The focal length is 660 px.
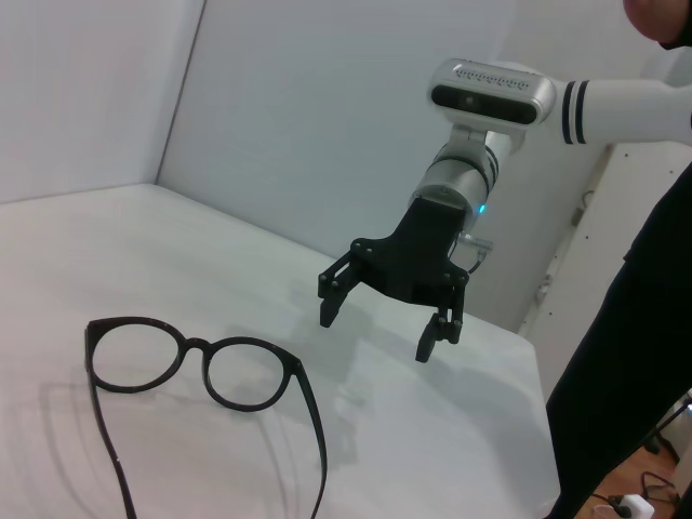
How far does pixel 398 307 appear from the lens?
0.83m

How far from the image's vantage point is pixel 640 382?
40.93 inches

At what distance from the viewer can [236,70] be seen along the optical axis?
0.93 metres

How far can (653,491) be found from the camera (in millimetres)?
2054

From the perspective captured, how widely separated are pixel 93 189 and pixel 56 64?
20.3 centimetres

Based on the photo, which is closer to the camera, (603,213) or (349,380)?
(349,380)

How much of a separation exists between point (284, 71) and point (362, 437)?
577 millimetres

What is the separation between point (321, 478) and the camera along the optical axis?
43.1 cm

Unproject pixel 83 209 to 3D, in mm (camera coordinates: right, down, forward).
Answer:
(-295, -62, 767)

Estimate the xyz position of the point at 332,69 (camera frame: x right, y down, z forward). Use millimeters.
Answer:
(-9, -261, 893)

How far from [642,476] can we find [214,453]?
81.03 inches

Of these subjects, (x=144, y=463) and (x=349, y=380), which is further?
(x=349, y=380)

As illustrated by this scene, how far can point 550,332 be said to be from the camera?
6.296 feet

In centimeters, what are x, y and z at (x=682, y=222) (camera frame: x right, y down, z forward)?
(50.7, -6.0, 98.2)

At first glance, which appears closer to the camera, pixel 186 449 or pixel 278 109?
pixel 186 449

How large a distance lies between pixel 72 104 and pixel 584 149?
1.50 m

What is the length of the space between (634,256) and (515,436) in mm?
597

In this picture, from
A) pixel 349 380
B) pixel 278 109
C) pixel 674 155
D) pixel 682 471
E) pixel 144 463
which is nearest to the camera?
pixel 144 463

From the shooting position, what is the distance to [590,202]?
73.03 inches

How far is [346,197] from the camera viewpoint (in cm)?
92.6

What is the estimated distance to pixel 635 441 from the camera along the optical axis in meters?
1.08

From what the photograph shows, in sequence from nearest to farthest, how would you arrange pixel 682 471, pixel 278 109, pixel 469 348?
pixel 469 348 < pixel 278 109 < pixel 682 471

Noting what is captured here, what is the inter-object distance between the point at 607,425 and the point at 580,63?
92.5cm
